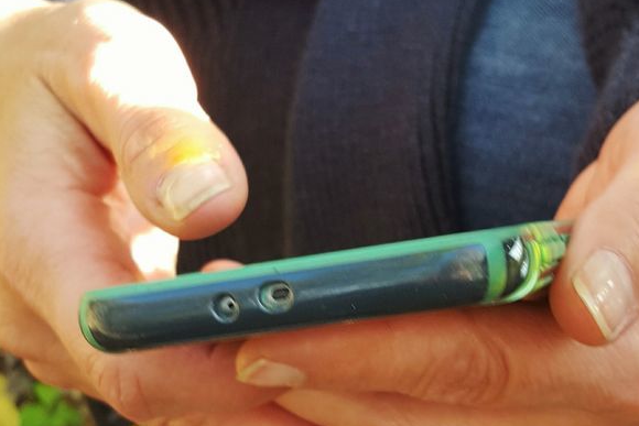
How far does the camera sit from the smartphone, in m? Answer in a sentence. In camera coordinates, the smartphone has a depth of 0.426 m.
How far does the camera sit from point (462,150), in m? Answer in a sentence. In camera coordinates, point (462,150) has a depth of 0.665 m.
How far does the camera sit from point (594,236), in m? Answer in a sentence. In camera coordinates, point (594,236) has a depth of 0.489 m.
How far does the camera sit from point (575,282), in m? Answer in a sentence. In camera coordinates, point (575,282) has a depth of 0.479 m.
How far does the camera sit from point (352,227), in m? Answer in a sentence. In camera coordinates, point (352,227) has a depth of 0.686 m.
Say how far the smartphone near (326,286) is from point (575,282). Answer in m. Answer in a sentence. Between the smartphone near (326,286) and point (575,282), the distance is 0.093 m.
